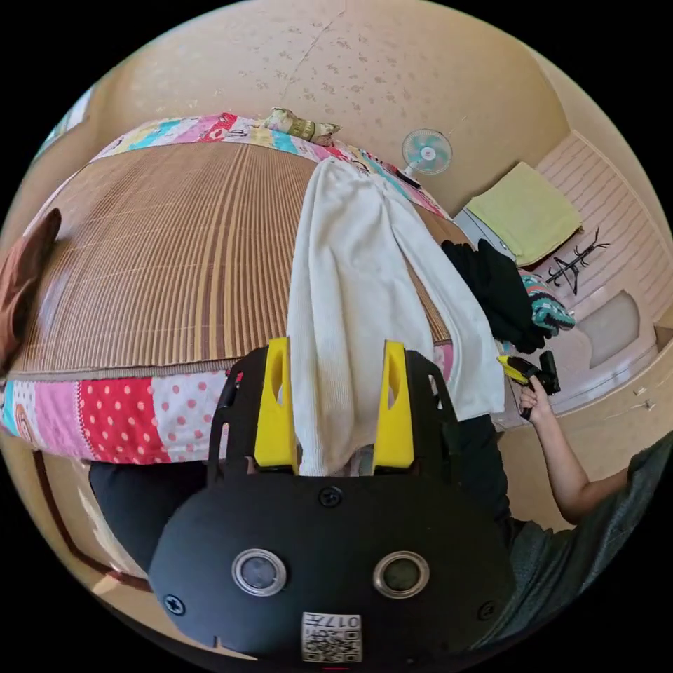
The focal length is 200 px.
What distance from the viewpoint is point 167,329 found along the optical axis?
204mm

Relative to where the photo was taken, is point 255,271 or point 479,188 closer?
point 255,271

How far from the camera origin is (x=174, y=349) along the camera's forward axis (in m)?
0.20

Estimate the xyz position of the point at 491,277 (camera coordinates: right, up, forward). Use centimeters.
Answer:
(52.1, 22.3, 55.1)

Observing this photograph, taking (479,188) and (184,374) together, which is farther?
(479,188)

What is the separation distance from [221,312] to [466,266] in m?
0.78

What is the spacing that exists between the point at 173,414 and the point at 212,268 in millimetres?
217

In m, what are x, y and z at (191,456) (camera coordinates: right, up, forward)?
(-0.189, -0.145, 0.183)

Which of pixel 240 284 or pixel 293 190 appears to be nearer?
pixel 240 284

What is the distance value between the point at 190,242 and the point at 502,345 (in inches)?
37.34

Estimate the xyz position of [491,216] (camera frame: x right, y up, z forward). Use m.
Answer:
(1.589, 1.333, 1.477)

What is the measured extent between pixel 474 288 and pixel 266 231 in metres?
0.66

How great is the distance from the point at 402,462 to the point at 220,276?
1.051ft

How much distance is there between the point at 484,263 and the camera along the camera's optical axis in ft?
1.96

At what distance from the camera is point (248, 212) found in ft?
1.09

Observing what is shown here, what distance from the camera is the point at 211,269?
0.26 m

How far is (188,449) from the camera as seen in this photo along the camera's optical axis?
182 millimetres

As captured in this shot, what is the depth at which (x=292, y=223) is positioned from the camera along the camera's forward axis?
0.37 meters

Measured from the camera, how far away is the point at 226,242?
0.29m

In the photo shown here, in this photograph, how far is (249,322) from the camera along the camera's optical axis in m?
0.26

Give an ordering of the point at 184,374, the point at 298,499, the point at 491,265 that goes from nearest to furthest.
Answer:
the point at 298,499, the point at 184,374, the point at 491,265

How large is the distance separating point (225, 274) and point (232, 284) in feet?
0.09

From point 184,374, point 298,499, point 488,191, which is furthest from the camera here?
point 488,191
